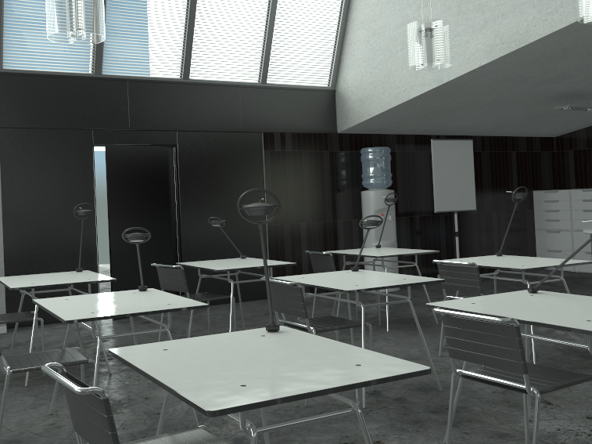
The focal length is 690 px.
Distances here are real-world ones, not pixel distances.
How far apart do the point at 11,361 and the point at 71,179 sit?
3.91 metres

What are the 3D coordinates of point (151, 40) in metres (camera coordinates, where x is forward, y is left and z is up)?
(7.41, 1.57, 1.97)

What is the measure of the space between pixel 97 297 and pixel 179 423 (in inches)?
32.6

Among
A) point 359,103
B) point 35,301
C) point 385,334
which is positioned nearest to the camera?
point 35,301

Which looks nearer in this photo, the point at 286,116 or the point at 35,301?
the point at 35,301

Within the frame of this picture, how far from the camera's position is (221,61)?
25.8 ft

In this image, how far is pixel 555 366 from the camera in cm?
466

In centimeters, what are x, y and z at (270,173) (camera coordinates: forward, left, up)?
(824, 31, 58)

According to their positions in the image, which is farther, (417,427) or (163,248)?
(163,248)

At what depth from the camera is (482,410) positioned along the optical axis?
378 cm

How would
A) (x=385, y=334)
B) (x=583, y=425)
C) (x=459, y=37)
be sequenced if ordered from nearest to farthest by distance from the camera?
(x=583, y=425), (x=385, y=334), (x=459, y=37)

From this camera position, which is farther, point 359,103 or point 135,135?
point 359,103

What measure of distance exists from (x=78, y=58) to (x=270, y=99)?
7.48ft

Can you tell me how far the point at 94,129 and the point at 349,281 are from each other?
4080mm

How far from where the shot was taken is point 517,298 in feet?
10.8

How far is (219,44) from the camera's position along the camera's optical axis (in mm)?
7766

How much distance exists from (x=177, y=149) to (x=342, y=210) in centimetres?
229

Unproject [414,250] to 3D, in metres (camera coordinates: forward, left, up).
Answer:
(6.49, -1.09, -0.26)

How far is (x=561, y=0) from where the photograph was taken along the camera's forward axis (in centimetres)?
581

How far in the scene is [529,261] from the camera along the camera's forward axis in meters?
5.06

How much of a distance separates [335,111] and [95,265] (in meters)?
3.52

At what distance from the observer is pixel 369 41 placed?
8095mm

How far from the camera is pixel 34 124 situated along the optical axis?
6.87m
